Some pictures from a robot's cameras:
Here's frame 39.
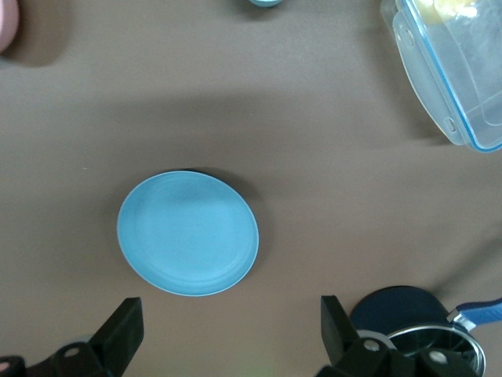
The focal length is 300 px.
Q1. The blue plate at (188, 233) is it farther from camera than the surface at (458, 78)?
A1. yes

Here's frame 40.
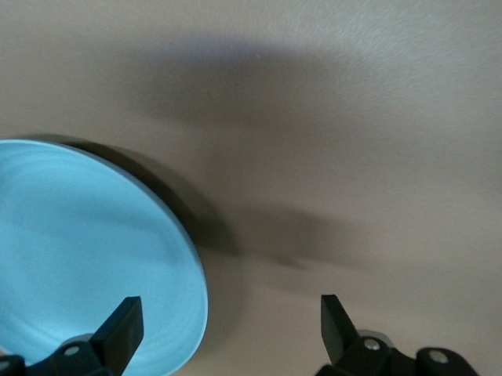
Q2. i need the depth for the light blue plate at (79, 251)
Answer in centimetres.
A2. Depth: 21 centimetres.

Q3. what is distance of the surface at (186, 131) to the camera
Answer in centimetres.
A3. Looks like 17 centimetres.

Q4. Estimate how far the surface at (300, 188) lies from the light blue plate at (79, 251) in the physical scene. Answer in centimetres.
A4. About 16 centimetres, straight-line.

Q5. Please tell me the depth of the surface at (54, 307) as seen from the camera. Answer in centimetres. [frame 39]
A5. I'd say 50 centimetres.

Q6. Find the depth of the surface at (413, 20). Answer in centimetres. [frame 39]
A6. About 27 centimetres from the camera.

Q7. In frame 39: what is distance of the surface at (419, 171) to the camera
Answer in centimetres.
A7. About 40 centimetres.

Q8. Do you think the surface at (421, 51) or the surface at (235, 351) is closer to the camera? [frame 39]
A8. The surface at (421, 51), it seems.

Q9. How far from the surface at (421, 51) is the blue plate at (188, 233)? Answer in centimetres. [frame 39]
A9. Somewhere around 36 centimetres.

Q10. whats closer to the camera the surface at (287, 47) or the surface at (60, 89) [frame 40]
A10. The surface at (287, 47) is closest.

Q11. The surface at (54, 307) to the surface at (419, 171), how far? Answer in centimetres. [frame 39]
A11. Close to 61 centimetres.

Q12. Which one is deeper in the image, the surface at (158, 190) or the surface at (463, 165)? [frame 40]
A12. Looks like the surface at (158, 190).

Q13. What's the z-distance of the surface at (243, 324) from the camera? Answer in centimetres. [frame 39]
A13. Estimated at 50 centimetres.

